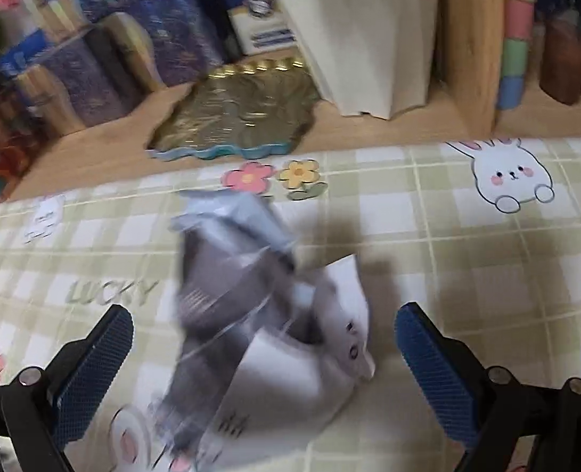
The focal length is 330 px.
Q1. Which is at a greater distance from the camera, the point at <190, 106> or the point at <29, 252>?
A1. point at <190, 106>

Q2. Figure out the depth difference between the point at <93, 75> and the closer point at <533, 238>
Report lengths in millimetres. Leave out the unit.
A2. 235

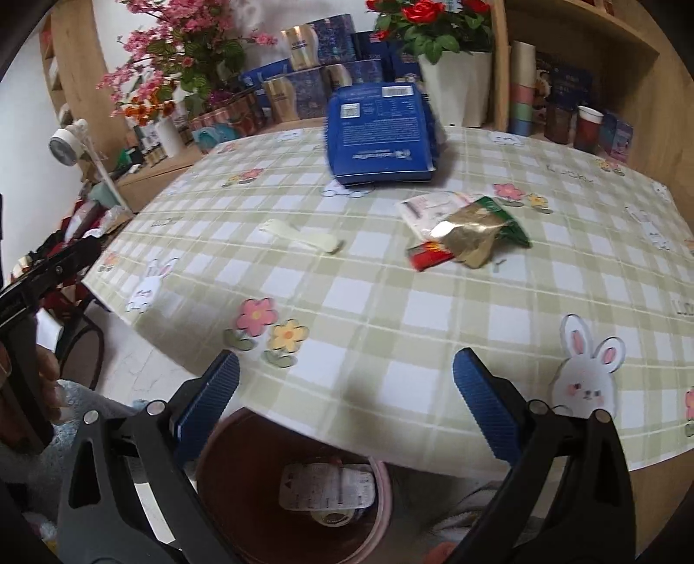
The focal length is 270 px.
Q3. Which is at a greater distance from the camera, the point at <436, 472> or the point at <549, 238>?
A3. point at <549, 238>

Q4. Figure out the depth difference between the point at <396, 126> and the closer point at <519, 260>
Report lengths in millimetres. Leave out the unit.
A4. 80

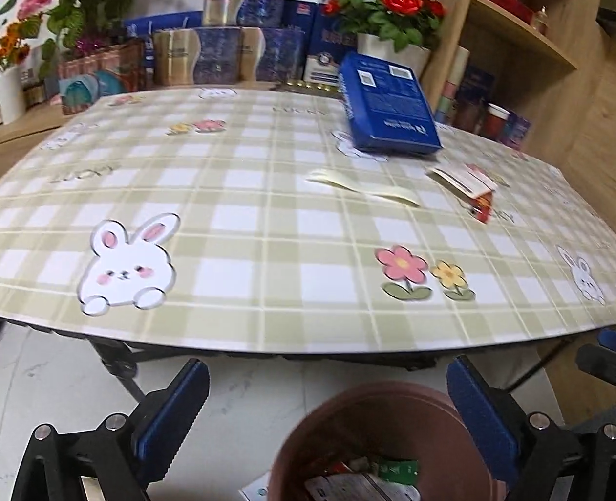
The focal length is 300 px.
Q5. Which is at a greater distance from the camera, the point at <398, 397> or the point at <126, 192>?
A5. point at <398, 397>

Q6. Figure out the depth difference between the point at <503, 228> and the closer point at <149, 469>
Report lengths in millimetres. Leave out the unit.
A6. 239

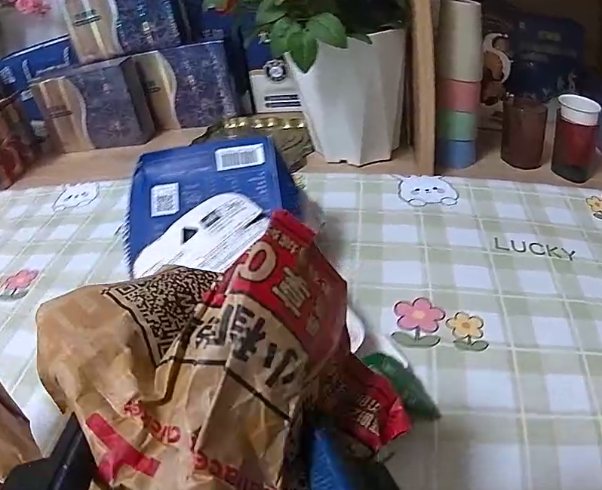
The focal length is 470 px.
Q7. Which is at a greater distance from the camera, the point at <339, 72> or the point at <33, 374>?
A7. point at <339, 72>

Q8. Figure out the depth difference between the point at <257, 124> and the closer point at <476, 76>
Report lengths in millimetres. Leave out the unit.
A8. 254

